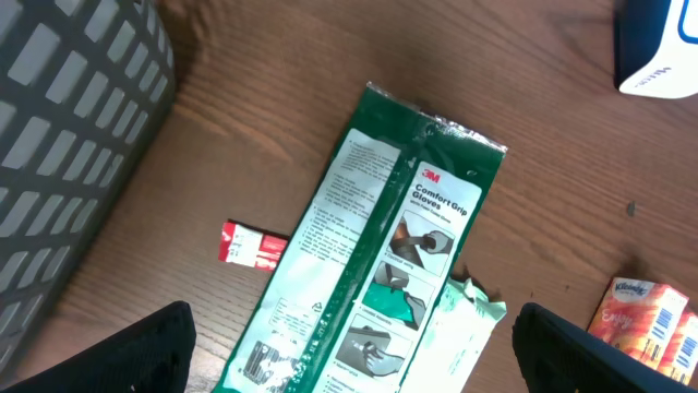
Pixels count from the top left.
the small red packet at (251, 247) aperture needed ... 31 millimeters
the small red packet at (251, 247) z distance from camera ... 304 millimeters
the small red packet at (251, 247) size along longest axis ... 52 millimeters
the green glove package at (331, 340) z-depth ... 283 millimeters
